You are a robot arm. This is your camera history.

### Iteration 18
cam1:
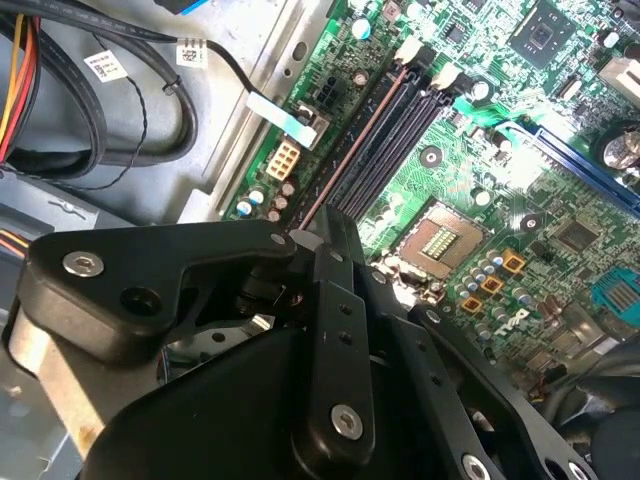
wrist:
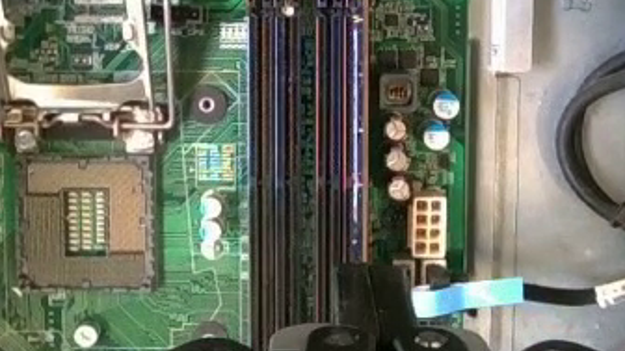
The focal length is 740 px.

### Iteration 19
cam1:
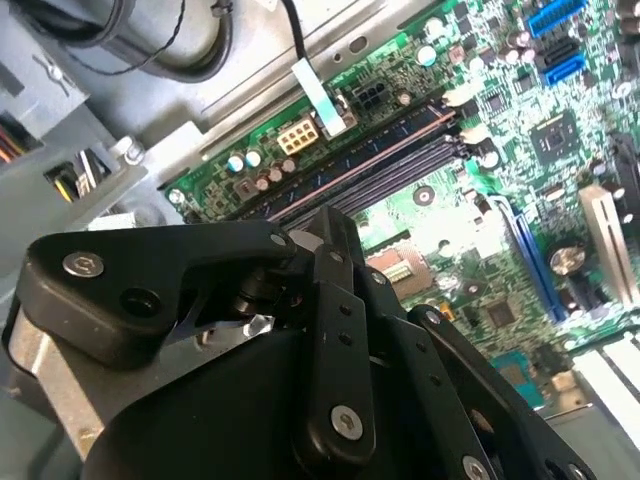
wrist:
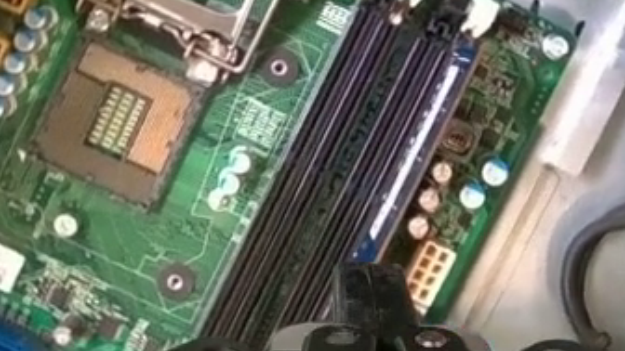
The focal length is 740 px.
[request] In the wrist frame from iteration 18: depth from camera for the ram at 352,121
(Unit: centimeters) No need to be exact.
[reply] 22 cm
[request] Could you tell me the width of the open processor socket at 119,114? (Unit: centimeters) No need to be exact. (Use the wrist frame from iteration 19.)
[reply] 4 cm
